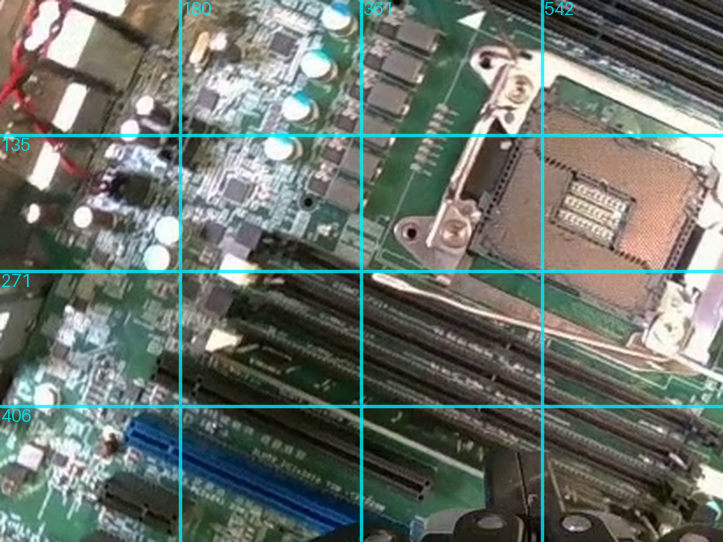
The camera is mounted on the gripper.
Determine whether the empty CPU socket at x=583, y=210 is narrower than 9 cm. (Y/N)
Y
